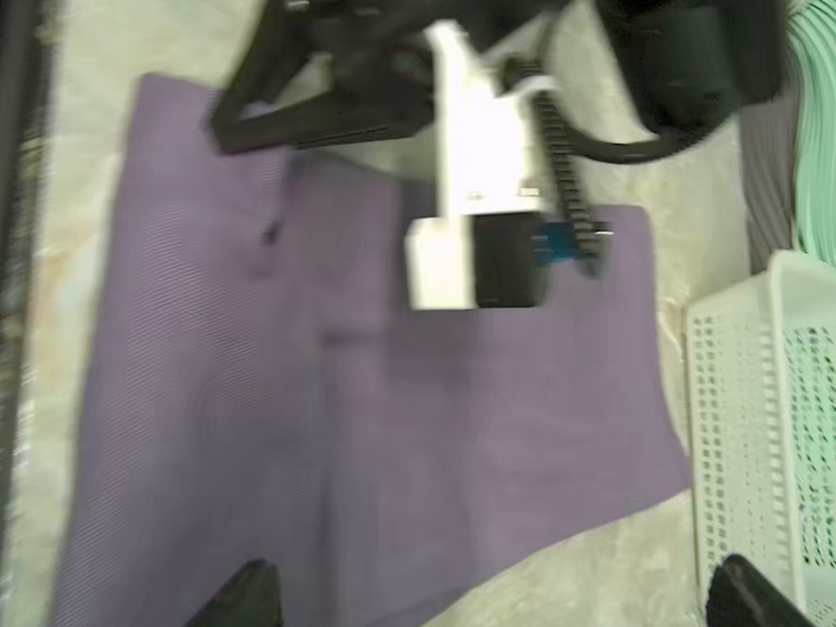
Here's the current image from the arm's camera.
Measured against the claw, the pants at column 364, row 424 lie left.
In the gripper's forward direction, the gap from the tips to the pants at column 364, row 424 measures 171 mm.
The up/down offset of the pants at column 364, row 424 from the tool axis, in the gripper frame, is 113 mm down.
